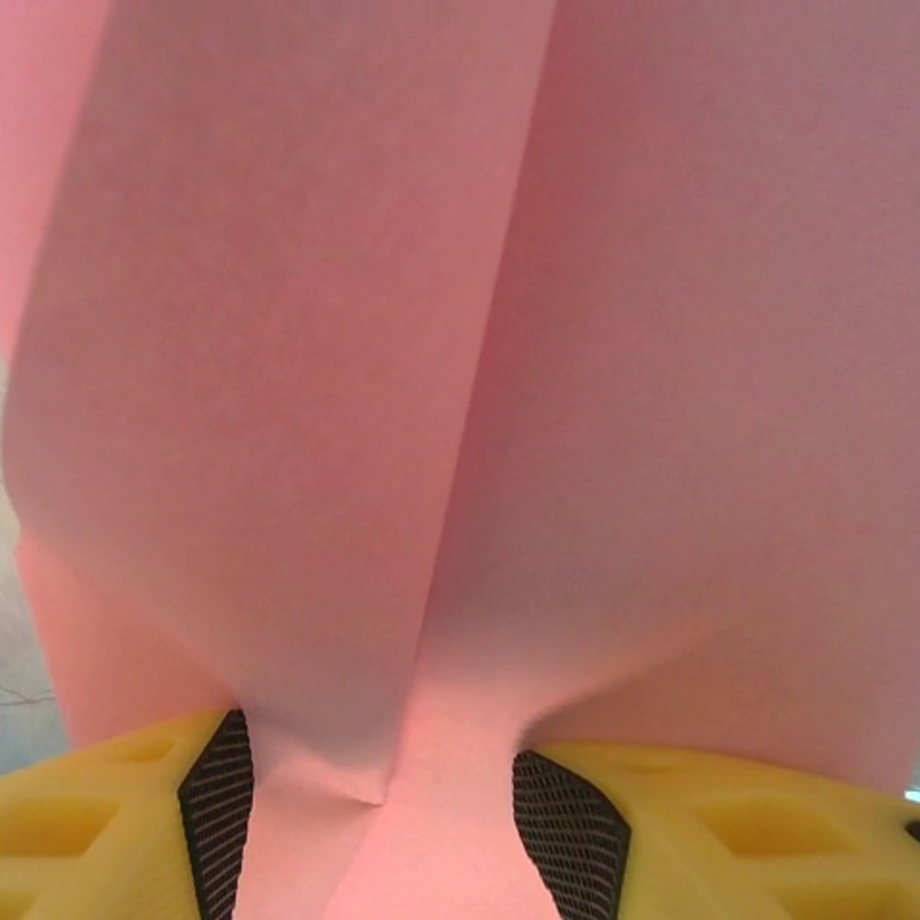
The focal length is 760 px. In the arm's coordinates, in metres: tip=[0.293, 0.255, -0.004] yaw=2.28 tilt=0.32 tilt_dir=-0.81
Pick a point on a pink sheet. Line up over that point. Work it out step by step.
Pink sheet: at (506, 372)
Going straight down, the gripper lands at: (405, 746)
Offset right in the image ≈ 0.010 m
Offset up in the image ≈ 0.048 m
Image right, in the arm's axes = (cos(yaw), sin(yaw)) = (cos(2.28), sin(2.28)) = (-0.651, 0.759)
Image up, in the arm's axes = (-sin(yaw), cos(yaw)) = (-0.759, -0.651)
Move = offset right × image right + offset up × image up = 0.010 × (-0.651, 0.759) + 0.048 × (-0.759, -0.651) = (-0.043, -0.024) m
Goal = tip + move = (0.293, 0.255) + (-0.043, -0.024) = (0.250, 0.231) m
Length of the move = √((-0.043)² + (-0.024)²) = 0.049 m
Lined up already (within 0.02 m)? 0.049 ≥ 0.02, so no
